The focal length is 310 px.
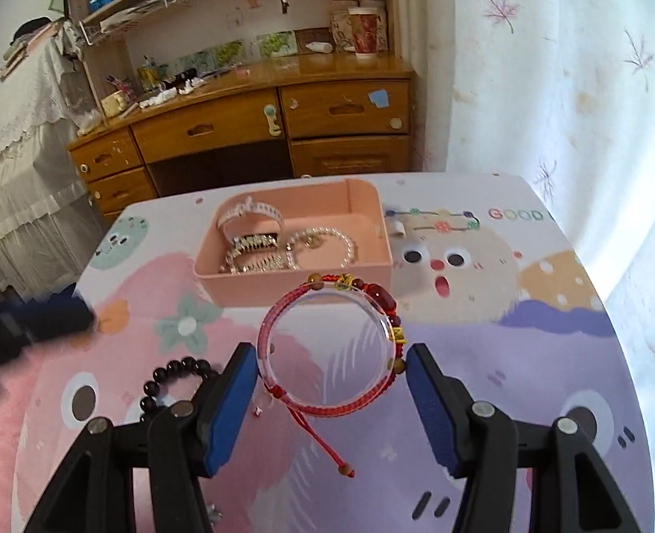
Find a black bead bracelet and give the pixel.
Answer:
(170,385)

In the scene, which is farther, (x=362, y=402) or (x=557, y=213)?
(x=557, y=213)

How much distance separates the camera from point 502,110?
37.0 centimetres

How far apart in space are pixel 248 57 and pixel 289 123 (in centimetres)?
61.4

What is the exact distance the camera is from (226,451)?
7.0 cm

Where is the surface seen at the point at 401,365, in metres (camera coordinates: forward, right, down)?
(0.120, 0.030, 0.041)

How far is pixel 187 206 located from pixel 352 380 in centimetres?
35.2

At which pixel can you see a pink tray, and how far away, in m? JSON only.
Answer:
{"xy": [264, 289], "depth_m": 0.265}

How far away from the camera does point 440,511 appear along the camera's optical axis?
0.483 feet

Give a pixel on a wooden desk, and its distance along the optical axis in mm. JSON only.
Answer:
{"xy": [251, 122], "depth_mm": 756}

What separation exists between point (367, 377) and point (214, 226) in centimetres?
21.3

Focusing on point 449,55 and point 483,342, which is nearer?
point 483,342

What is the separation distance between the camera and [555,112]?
265mm

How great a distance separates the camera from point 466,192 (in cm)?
37.5

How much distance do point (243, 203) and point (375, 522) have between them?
0.304 meters

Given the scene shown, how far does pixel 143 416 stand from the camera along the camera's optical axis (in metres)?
0.210

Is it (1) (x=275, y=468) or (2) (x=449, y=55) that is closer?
(1) (x=275, y=468)

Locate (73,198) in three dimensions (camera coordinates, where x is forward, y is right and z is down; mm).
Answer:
(912, -1037, -278)

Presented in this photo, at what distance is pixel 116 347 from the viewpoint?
0.266 m

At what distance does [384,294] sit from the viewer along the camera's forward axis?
0.432 ft

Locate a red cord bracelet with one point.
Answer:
(331, 344)

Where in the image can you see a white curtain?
(582,72)
